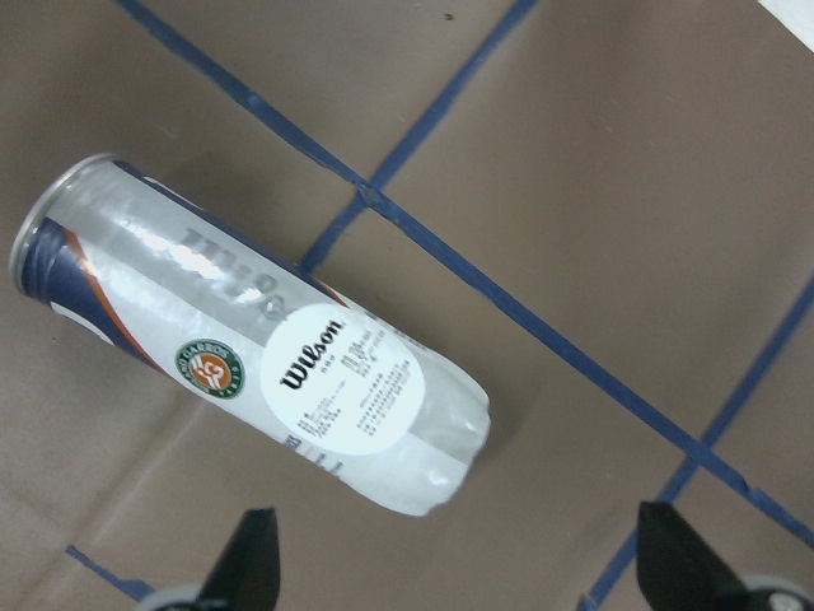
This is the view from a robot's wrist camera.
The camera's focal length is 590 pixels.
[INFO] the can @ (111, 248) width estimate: 0.069 m
